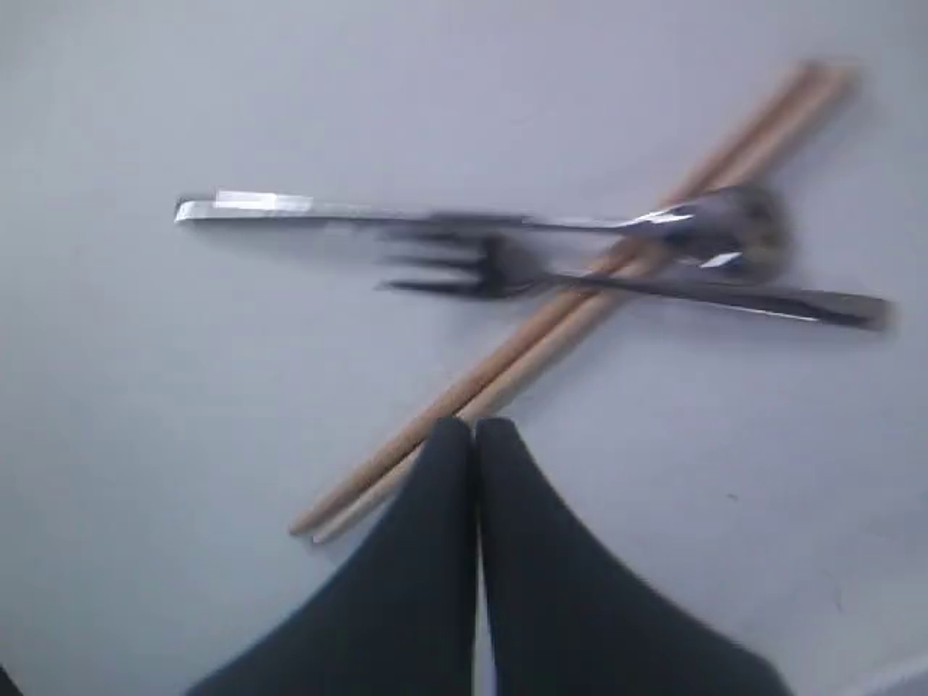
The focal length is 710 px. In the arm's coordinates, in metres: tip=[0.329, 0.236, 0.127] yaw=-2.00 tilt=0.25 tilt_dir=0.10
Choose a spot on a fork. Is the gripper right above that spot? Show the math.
Fork: pixel (479, 267)
Where the gripper would land: (500, 358)
Gap right in the image: about -0.008 m
Gap up in the image: about 0.030 m
Image right, in the arm's axes = (cos(yaw), sin(yaw)) = (cos(-2.00), sin(-2.00)) = (-0.416, -0.909)
Image up, in the arm's axes = (-sin(yaw), cos(yaw)) = (0.909, -0.416)
Move = gap right * image right + gap up * image up = -0.008 * (-0.416, -0.909) + 0.030 * (0.909, -0.416) = (0.031, -0.005) m
Goal = tip + move = (0.329, 0.236) + (0.031, -0.005) = (0.360, 0.231) m
Length of the move = sqrt(0.031^2 + (-0.005)^2) = 0.031 m
Lined up (within 0.02 m)? 0.031 >= 0.02, so no
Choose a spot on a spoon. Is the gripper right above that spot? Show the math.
Spoon: pixel (732, 234)
Where the gripper would land: (500, 358)
Gap right in the image: about 0.074 m
Gap up in the image: about 0.044 m
Image right, in the arm's axes = (cos(yaw), sin(yaw)) = (cos(-2.00), sin(-2.00)) = (-0.416, -0.909)
Image up, in the arm's axes = (-sin(yaw), cos(yaw)) = (0.909, -0.416)
Move = gap right * image right + gap up * image up = 0.074 * (-0.416, -0.909) + 0.044 * (0.909, -0.416) = (0.009, -0.086) m
Goal = tip + move = (0.329, 0.236) + (0.009, -0.086) = (0.338, 0.150) m
Length of the move = sqrt(0.009^2 + (-0.086)^2) = 0.086 m
Lined up (within 0.02 m)? 0.086 >= 0.02, so no
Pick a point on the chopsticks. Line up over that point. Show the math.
Chopsticks: pixel (580, 311)
Where the gripper would land: (500, 358)
Gap right in the image: about 0.027 m
Gap up in the image: about 0.017 m
Image right, in the arm's axes = (cos(yaw), sin(yaw)) = (cos(-2.00), sin(-2.00)) = (-0.416, -0.909)
Image up, in the arm's axes = (-sin(yaw), cos(yaw)) = (0.909, -0.416)
Move = gap right * image right + gap up * image up = 0.027 * (-0.416, -0.909) + 0.017 * (0.909, -0.416) = (0.004, -0.032) m
Goal = tip + move = (0.329, 0.236) + (0.004, -0.032) = (0.333, 0.204) m
Length of the move = sqrt(0.004^2 + (-0.032)^2) = 0.032 m
Lined up before moving (within 0.02 m)? 0.032 >= 0.02, so no
